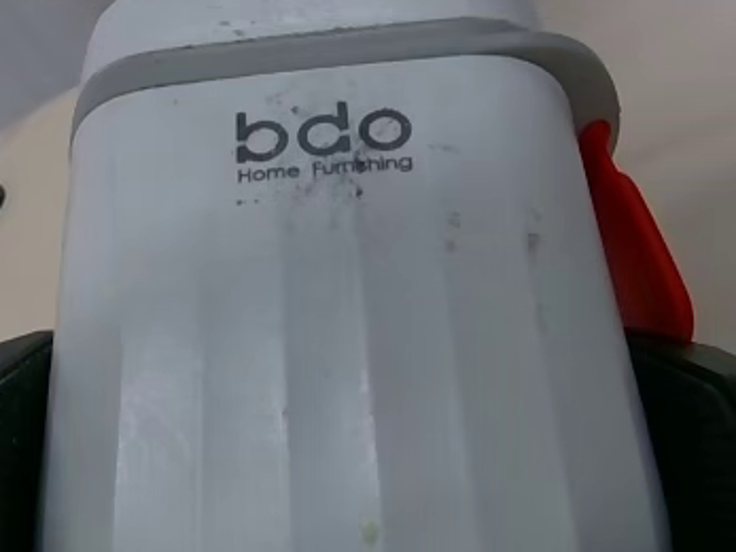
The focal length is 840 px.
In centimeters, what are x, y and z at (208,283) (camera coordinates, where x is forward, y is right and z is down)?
(7.9, -1.5, 0.1)

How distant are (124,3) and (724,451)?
0.087 m

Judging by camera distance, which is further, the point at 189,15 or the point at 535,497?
the point at 189,15

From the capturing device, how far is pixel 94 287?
0.268 ft

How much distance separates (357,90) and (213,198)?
0.021m

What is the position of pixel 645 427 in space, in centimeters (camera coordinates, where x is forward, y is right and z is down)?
(7.9, 2.5, 1.4)

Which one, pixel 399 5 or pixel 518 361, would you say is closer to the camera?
pixel 518 361

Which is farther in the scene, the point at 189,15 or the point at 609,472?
the point at 189,15

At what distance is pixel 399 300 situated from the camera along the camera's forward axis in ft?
0.255

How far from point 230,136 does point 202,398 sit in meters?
0.030

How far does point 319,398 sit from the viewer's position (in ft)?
0.239

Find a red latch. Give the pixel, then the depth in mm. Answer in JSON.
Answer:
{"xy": [633, 236], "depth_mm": 100}

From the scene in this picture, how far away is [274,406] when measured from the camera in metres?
0.073

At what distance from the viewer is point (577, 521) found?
0.071 m

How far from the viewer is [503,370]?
0.075 meters

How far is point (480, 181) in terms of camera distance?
8.6 centimetres

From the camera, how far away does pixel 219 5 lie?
0.103m
